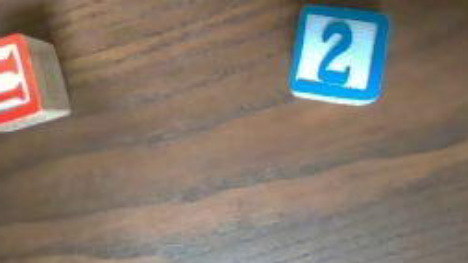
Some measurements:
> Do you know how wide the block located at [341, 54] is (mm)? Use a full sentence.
To grasp the block located at [341, 54], the gripper must open about 29 millimetres.
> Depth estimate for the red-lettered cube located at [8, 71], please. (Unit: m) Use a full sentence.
From where the picture was taken, the red-lettered cube located at [8, 71] is about 0.220 metres away.
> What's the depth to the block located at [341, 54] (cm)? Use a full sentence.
Measured from the camera, the block located at [341, 54] is 20.2 centimetres away.
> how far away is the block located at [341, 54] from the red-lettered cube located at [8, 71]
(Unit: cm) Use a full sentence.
The distance separating the red-lettered cube located at [8, 71] and the block located at [341, 54] is roughly 11.9 centimetres.
